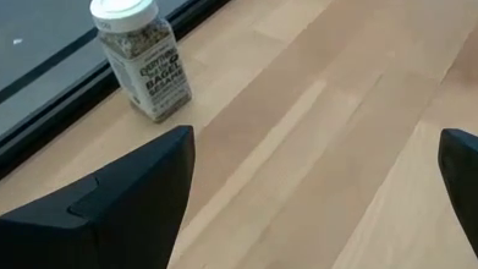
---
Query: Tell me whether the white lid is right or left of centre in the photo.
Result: left
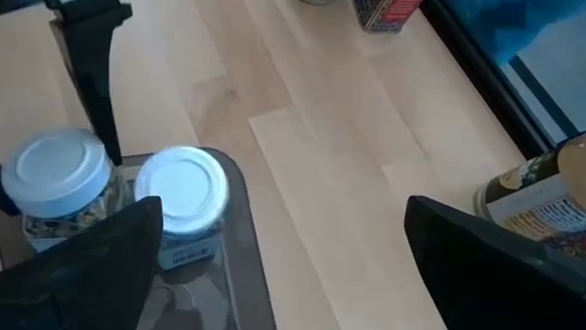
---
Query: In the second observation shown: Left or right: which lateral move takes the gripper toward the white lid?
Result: left
